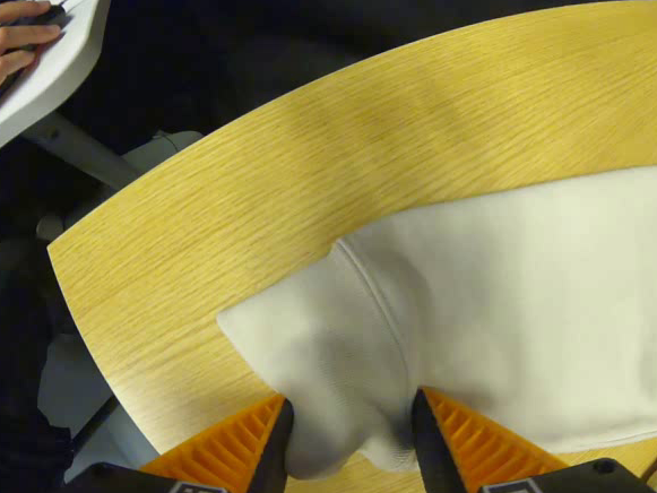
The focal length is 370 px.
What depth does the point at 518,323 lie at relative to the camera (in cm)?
13.1

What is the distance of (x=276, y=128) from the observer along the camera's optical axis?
0.155 metres

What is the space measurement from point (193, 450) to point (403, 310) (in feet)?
0.310

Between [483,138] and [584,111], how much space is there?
73 mm

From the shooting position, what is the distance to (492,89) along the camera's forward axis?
0.500ft

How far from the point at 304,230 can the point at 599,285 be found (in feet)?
0.442

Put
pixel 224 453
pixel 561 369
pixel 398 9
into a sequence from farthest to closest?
1. pixel 398 9
2. pixel 561 369
3. pixel 224 453

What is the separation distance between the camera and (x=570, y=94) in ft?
0.491

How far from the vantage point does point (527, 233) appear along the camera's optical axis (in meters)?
0.135

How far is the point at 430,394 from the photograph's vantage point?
0.412 ft

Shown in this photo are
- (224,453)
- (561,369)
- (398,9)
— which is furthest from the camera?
(398,9)

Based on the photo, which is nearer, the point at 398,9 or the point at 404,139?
the point at 404,139

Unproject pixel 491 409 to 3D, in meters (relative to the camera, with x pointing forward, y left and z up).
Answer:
(0.127, -0.067, -0.079)

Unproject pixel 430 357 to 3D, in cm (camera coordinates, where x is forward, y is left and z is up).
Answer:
(13.4, -4.0, -5.1)

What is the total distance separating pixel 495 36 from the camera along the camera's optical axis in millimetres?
159

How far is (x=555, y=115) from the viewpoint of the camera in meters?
0.148

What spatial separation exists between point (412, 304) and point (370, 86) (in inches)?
4.53

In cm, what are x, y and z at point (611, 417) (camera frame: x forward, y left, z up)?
(11.3, -13.2, -9.3)

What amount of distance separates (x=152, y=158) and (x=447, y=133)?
83.5 cm

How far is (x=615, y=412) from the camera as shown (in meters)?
0.113

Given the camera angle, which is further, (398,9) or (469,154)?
(398,9)

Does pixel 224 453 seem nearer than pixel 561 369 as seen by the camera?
Yes

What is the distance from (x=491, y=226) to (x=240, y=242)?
0.104 metres
